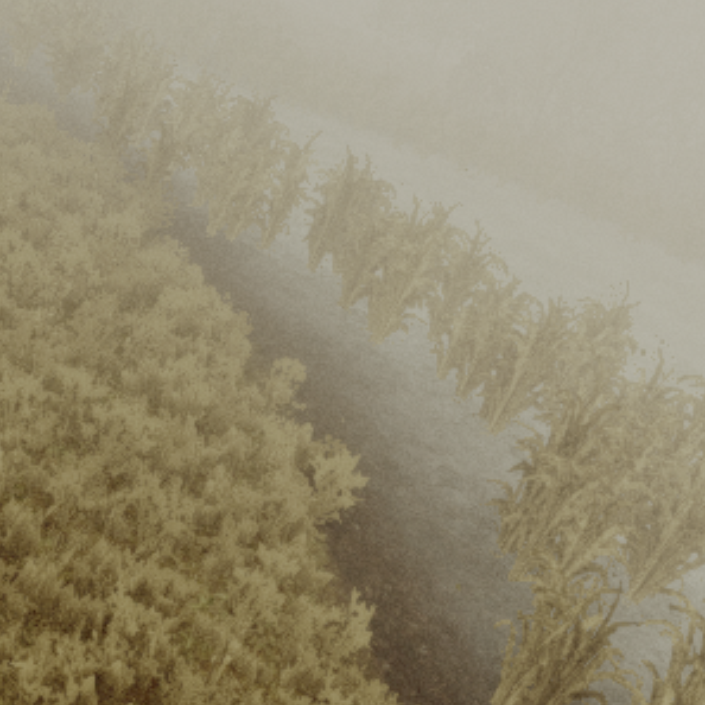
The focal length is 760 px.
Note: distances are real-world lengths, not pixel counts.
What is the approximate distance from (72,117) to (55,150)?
120 inches

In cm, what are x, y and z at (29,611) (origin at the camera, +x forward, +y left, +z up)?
(527, 219, -169)

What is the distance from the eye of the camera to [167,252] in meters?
9.37

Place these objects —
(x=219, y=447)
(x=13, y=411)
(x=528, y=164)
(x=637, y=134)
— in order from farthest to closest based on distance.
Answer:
(x=637, y=134) → (x=528, y=164) → (x=219, y=447) → (x=13, y=411)

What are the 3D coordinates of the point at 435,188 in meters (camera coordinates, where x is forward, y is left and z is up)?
(21.65, -2.29, 4.76)

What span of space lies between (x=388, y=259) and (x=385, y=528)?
4550mm

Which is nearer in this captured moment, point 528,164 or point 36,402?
point 36,402

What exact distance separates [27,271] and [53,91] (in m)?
9.00

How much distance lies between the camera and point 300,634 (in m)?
6.02

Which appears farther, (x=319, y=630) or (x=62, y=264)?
(x=62, y=264)

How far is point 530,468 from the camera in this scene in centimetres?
807

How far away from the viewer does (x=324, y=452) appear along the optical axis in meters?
8.03

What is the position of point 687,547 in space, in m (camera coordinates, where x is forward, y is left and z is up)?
(8.42, -3.14, -1.75)

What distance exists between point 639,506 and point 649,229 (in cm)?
1787

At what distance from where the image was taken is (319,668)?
5.86 m

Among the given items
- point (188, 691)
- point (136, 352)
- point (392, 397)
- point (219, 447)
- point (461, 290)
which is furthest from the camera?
point (461, 290)

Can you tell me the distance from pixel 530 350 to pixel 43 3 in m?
13.1

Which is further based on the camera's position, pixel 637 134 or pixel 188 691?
pixel 637 134

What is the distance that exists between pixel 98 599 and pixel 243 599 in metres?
1.23

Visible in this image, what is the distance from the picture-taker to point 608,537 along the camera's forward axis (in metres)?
7.65

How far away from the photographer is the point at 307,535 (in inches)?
282

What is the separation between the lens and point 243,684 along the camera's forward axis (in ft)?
18.3

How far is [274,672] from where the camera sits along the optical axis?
6026mm
